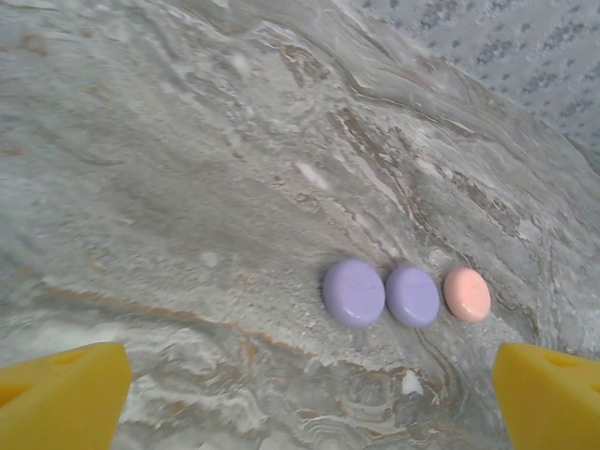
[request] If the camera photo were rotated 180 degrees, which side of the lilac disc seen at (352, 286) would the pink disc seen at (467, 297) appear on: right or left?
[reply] left
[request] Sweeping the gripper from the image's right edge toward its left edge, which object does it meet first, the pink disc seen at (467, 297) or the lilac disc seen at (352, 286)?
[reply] the pink disc
